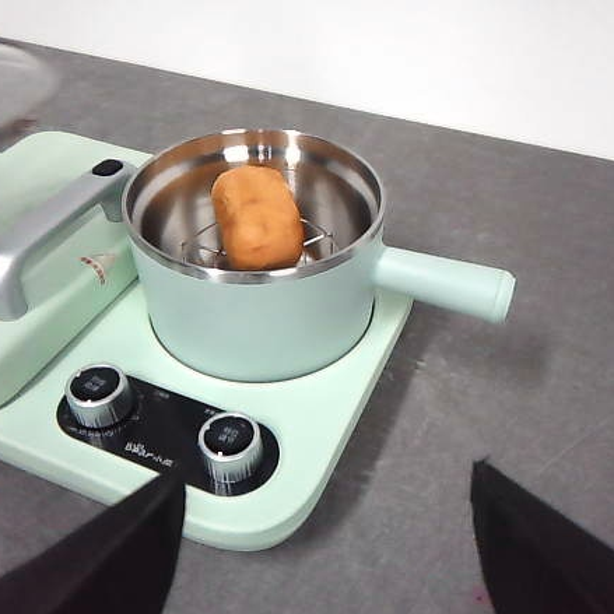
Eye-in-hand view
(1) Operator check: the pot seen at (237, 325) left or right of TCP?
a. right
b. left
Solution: b.
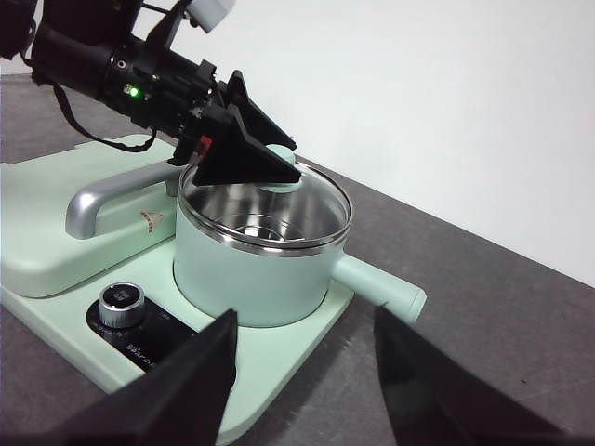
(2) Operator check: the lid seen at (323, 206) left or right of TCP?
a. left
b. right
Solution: b.
